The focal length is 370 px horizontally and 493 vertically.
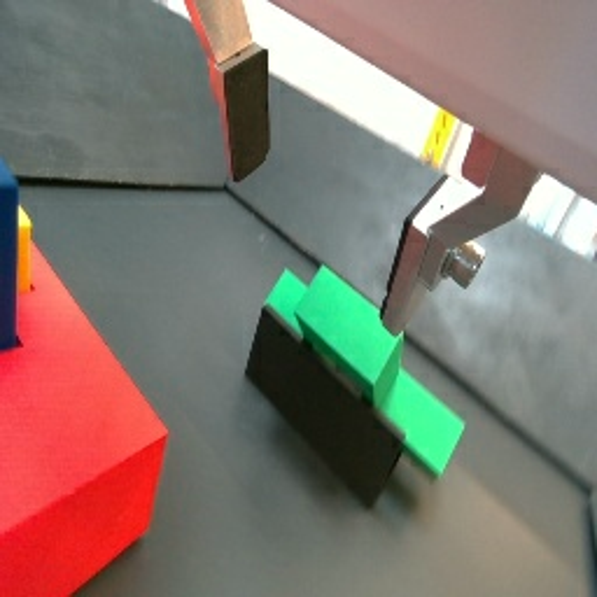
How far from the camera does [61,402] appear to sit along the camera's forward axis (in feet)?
0.472

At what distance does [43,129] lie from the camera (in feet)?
1.248

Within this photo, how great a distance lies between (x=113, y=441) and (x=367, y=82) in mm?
645

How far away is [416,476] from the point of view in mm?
284

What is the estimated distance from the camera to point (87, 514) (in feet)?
0.437

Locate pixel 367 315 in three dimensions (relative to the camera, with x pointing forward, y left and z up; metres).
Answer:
(0.219, -0.045, -0.007)

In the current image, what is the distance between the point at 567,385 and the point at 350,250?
27.6 centimetres

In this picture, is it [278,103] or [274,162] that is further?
[278,103]

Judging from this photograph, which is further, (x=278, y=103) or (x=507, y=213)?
(x=278, y=103)

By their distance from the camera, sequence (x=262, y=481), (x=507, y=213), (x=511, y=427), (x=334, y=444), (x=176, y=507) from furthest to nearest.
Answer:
1. (x=511, y=427)
2. (x=334, y=444)
3. (x=262, y=481)
4. (x=176, y=507)
5. (x=507, y=213)

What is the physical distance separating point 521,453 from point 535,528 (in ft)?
0.283

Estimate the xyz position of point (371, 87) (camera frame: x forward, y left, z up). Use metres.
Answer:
(0.650, -0.144, 0.287)

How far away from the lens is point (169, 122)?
51.1 centimetres

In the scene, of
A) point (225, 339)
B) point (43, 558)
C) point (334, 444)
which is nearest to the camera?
point (43, 558)

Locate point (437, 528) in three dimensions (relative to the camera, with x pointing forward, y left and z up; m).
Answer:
(0.253, -0.102, -0.119)

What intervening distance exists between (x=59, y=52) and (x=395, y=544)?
48.9 cm

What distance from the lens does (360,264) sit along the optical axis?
0.497m

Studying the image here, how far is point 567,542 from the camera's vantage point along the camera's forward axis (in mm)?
296

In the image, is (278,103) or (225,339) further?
(278,103)

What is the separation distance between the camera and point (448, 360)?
43.1 centimetres

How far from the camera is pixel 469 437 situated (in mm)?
354

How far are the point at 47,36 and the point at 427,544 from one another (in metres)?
0.514

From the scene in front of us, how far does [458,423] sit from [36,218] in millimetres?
378
